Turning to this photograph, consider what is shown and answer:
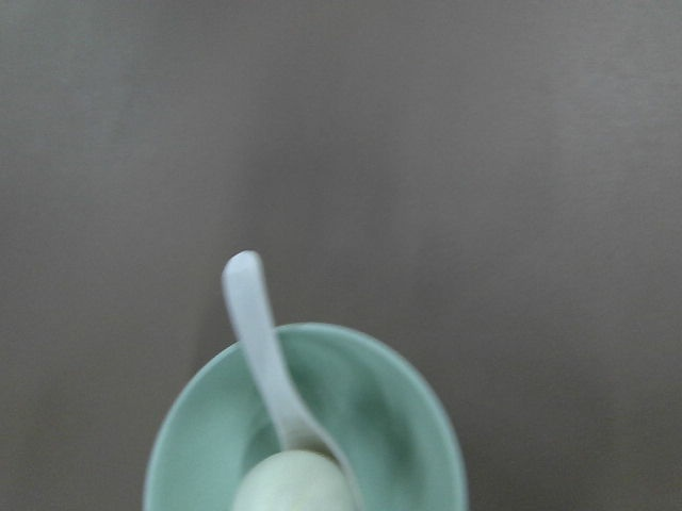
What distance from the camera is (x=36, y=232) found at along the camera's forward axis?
336 millimetres

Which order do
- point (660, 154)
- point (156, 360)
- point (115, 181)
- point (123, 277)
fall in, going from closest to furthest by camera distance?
point (660, 154)
point (156, 360)
point (123, 277)
point (115, 181)

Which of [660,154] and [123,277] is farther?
[123,277]

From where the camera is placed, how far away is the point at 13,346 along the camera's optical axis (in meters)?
0.313

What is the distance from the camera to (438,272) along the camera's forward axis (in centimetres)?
26.3

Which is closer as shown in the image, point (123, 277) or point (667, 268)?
point (667, 268)

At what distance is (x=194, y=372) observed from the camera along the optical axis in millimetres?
279

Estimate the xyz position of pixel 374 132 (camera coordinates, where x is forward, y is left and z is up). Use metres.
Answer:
(0.297, -0.019, 0.073)

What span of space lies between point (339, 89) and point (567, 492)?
0.252 meters

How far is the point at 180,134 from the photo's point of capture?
33.1cm

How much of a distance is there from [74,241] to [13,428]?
12.0 centimetres

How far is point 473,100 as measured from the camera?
0.944 ft

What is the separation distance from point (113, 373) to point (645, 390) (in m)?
0.281

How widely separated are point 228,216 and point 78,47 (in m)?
0.208

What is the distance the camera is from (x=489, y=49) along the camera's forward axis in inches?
11.62

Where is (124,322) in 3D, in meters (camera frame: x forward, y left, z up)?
(0.299, 0.132, -0.041)

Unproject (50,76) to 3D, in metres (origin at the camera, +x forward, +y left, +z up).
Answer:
(0.379, 0.225, 0.138)

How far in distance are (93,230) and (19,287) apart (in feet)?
0.205

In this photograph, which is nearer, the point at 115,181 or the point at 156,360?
the point at 156,360

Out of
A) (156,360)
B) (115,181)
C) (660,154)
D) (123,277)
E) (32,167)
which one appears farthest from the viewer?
(32,167)

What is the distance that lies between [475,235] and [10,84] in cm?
37.8

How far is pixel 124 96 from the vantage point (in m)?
0.354

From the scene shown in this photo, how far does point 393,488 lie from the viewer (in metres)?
0.224
